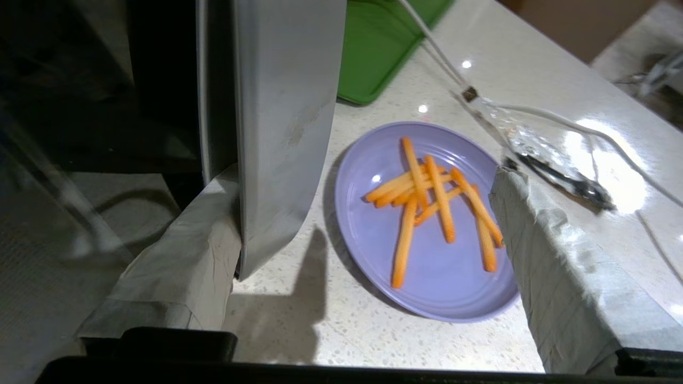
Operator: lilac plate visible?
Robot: yes
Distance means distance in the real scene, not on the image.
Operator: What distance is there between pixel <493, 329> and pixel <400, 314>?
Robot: 91mm
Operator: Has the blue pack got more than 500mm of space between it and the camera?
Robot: not in the image
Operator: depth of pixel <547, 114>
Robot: 453mm
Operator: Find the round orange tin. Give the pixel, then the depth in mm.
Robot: not visible
